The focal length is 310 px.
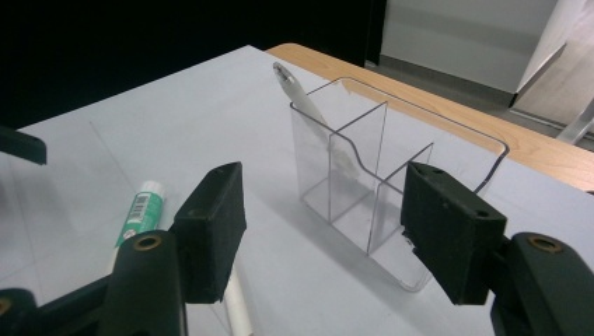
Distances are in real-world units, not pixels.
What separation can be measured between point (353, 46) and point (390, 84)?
0.962 metres

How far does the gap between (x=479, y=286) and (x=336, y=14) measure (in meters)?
1.385

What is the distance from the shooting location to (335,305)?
210 millimetres

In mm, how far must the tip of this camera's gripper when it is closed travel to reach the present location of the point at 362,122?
112

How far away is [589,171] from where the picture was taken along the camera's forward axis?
0.313 meters

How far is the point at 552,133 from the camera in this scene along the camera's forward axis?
130.6cm

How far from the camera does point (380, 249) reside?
0.216 m

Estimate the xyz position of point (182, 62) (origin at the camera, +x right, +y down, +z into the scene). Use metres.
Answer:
(-0.336, -0.311, 0.898)

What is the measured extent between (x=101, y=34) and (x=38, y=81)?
172 millimetres

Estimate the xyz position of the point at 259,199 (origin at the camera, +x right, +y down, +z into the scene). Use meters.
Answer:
(-0.034, 0.030, 0.286)

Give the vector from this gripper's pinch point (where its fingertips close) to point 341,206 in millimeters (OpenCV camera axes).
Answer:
(25, 23, 116)

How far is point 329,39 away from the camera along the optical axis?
137.0 centimetres

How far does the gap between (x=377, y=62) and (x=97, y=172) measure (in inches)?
72.14

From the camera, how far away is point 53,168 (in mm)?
338

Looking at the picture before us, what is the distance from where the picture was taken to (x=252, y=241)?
0.830ft

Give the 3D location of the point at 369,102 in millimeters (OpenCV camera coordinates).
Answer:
(56, -49, 233)

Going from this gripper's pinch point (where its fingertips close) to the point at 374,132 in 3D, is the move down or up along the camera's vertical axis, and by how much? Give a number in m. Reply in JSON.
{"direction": "up", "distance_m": 0.033}

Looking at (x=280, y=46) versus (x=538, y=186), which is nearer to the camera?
(x=538, y=186)

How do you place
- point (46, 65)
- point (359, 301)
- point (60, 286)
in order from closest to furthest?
1. point (359, 301)
2. point (60, 286)
3. point (46, 65)

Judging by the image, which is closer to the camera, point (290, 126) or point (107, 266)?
point (107, 266)

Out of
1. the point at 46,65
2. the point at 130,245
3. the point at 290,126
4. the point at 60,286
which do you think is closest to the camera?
the point at 130,245

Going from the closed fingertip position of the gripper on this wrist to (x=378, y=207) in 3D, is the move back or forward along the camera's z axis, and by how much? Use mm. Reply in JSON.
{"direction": "forward", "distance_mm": 78}

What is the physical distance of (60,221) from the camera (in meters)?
0.282

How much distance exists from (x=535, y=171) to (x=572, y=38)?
246.7cm

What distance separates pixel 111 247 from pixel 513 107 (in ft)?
5.757

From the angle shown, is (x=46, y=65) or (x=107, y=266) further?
(x=46, y=65)

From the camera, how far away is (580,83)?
62.60 inches
